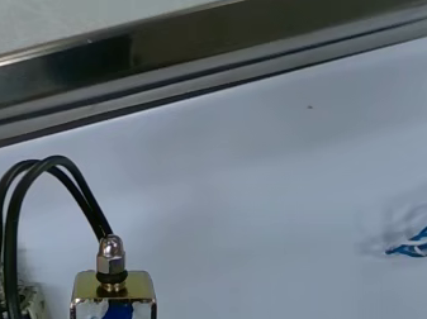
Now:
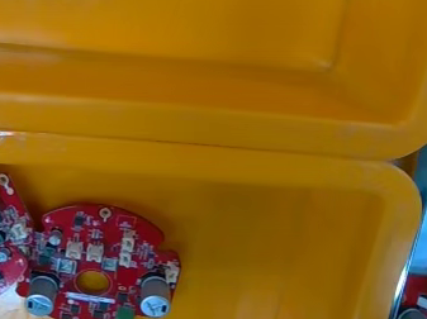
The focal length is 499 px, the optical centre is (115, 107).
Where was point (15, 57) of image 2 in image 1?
out of view
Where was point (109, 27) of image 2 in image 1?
out of view
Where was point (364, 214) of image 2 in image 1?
out of view
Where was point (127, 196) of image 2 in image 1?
out of view
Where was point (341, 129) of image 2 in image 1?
out of view
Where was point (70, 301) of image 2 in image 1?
out of view
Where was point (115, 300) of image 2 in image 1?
out of view
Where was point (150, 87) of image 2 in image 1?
out of view
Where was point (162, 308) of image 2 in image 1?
out of view
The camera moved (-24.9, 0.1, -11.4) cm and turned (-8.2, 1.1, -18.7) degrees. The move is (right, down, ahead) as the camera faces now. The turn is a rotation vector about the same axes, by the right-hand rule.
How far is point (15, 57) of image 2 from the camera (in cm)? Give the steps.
Match in image 1: out of view, so can't triangulate
Depth by eye ≈ 23.3 cm
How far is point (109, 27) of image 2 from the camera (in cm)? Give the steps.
Match in image 1: out of view, so can't triangulate
Depth by eye ≈ 24.4 cm
